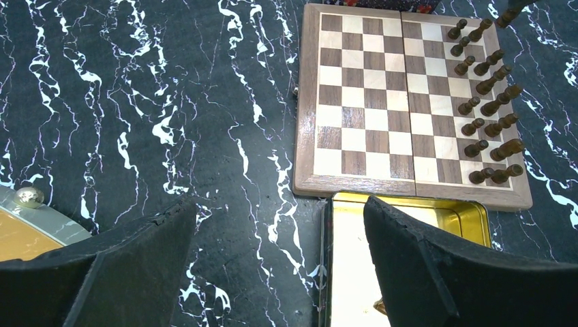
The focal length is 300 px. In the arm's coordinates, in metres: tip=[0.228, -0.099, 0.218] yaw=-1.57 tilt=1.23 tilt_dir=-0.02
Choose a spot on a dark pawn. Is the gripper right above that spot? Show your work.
Dark pawn: at (478, 176)
Where the gripper would land: (271, 242)
Offset right in the image ≈ 0.244 m
Offset up in the image ≈ 0.072 m
Image right, in the arm's axes = (cos(yaw), sin(yaw)) = (cos(-1.57), sin(-1.57)) = (0.001, -1.000)
Image up, in the arm's axes = (-sin(yaw), cos(yaw)) = (1.000, 0.001)
Move = offset right * image right + offset up * image up = 0.244 * (0.001, -1.000) + 0.072 * (1.000, 0.001) = (0.072, -0.244) m
New position = tip + move = (0.228, -0.099) + (0.072, -0.244) = (0.300, -0.343) m
Distance to move = sqrt(0.072^2 + (-0.244)^2) = 0.254 m
Lined up (within 0.02 m)? 0.254 >= 0.02, so no
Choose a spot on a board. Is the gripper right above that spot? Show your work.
Board: at (382, 142)
Where the gripper would land: (271, 242)
Offset right in the image ≈ 0.134 m
Offset up in the image ≈ 0.117 m
Image right, in the arm's axes = (cos(yaw), sin(yaw)) = (cos(-1.57), sin(-1.57)) = (0.001, -1.000)
Image up, in the arm's axes = (-sin(yaw), cos(yaw)) = (1.000, 0.001)
Move = offset right * image right + offset up * image up = 0.134 * (0.001, -1.000) + 0.117 * (1.000, 0.001) = (0.117, -0.134) m
New position = tip + move = (0.228, -0.099) + (0.117, -0.134) = (0.345, -0.233) m
Distance to move = sqrt(0.117^2 + (-0.134)^2) = 0.178 m
Lined up (within 0.02 m)? 0.178 >= 0.02, so no
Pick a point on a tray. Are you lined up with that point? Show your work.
Tray: at (350, 294)
Where the gripper would land: (271, 242)
Offset right in the image ≈ 0.087 m
Offset up in the image ≈ -0.057 m
Image right, in the arm's axes = (cos(yaw), sin(yaw)) = (cos(-1.57), sin(-1.57)) = (0.001, -1.000)
Image up, in the arm's axes = (-sin(yaw), cos(yaw)) = (1.000, 0.001)
Move = offset right * image right + offset up * image up = 0.087 * (0.001, -1.000) + (-0.057) * (1.000, 0.001) = (-0.057, -0.087) m
New position = tip + move = (0.228, -0.099) + (-0.057, -0.087) = (0.171, -0.186) m
Distance to move = sqrt((-0.057)^2 + (-0.087)^2) = 0.104 m
Lined up (within 0.02 m)? 0.104 >= 0.02, so no
